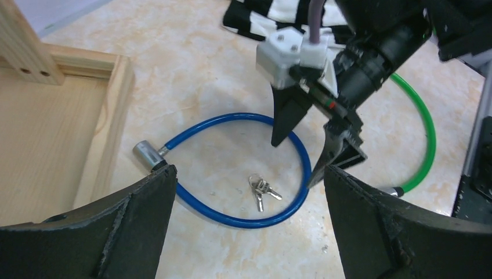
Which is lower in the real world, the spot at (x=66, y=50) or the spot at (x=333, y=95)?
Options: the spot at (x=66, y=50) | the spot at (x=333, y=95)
the spot at (x=66, y=50)
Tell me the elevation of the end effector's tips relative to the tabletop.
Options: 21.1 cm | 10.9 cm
21.1 cm
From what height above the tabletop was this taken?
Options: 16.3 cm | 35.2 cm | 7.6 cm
35.2 cm
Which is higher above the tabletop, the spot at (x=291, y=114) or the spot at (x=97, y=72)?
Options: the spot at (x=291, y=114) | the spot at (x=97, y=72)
the spot at (x=291, y=114)
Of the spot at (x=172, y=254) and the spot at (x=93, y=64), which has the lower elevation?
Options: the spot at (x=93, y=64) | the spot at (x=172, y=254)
the spot at (x=172, y=254)
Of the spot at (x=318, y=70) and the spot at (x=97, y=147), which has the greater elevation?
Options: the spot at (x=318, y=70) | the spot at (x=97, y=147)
the spot at (x=318, y=70)
